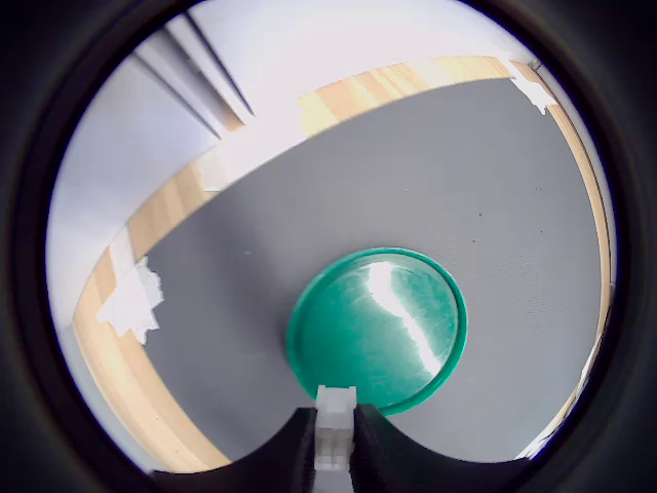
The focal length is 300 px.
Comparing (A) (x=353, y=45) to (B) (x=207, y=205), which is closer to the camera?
(A) (x=353, y=45)

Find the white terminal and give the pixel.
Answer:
(336, 429)

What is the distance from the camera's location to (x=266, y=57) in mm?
87

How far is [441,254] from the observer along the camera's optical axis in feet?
0.430

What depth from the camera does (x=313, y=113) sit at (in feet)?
0.446

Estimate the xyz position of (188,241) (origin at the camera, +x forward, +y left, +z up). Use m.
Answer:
(0.136, 0.076, 0.007)

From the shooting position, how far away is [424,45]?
11.5 centimetres

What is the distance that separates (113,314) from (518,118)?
33.2 cm

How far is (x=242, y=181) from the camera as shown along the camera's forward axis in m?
0.136

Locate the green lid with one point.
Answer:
[379,331]

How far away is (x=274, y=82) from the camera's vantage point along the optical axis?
0.366 feet

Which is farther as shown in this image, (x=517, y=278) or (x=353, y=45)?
(x=517, y=278)

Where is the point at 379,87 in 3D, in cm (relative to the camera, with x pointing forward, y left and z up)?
(13.5, -2.7, 9.5)

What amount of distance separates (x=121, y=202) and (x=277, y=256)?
0.104m

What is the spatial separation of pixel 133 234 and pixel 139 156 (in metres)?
0.065

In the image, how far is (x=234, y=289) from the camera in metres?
0.134

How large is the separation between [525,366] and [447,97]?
7.12 inches

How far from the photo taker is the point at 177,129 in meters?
0.101
